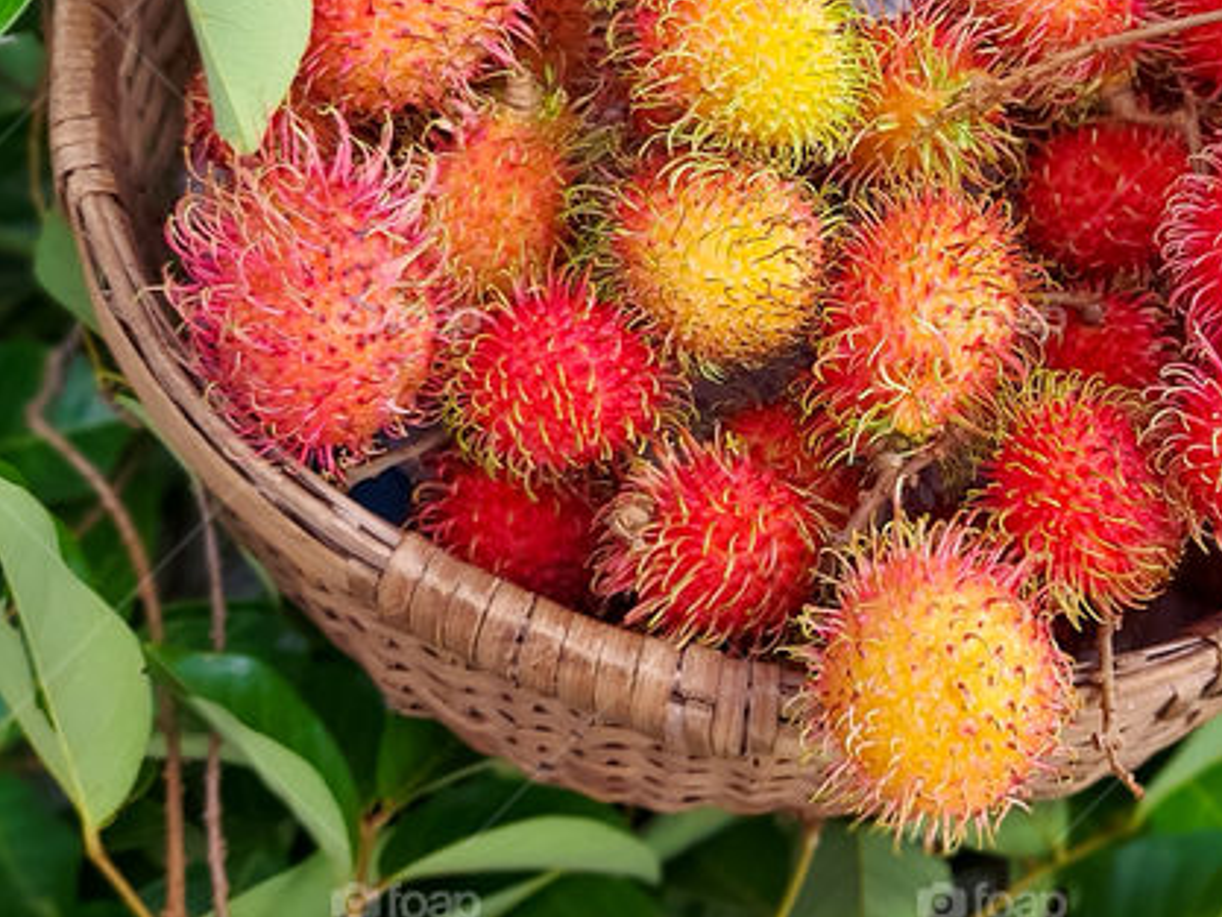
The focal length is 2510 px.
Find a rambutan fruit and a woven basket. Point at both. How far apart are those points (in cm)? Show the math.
Rambutan fruit: at (312, 291), depth ≈ 40.5 cm
Woven basket: at (482, 619), depth ≈ 40.8 cm
Gap in the image plane ≈ 6.0 cm
Depth gap = 40.8 - 40.5 = 0.3 cm
Total distance = √(gap in the image plane² + depth gap²) = √(6.0² + 0.3²) = 6.0 cm
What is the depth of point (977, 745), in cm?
39.3
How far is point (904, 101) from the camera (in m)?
0.432
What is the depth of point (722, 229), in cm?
41.6
